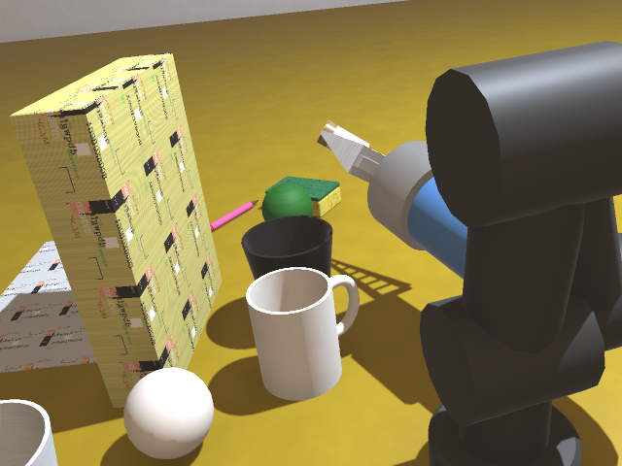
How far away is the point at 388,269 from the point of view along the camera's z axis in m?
0.660

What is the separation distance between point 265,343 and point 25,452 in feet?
0.611

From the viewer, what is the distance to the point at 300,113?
4.290 ft

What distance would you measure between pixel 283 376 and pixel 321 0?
302.3cm

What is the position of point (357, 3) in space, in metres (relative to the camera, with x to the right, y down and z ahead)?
(0.248, -1.235, 3.139)

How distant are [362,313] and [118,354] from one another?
23.8 centimetres

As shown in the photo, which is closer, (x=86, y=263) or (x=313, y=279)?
(x=86, y=263)

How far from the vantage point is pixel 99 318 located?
0.463 metres

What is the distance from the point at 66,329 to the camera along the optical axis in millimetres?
627

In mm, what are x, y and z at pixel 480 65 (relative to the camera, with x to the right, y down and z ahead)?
(76, -75, 260)

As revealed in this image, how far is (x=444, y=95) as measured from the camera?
0.273 meters

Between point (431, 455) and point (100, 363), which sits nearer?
point (431, 455)

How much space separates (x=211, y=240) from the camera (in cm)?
64.8

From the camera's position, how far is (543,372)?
323 millimetres

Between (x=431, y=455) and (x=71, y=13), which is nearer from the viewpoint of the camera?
(x=431, y=455)

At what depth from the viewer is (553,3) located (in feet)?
7.739

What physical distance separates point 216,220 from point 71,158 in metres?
0.411
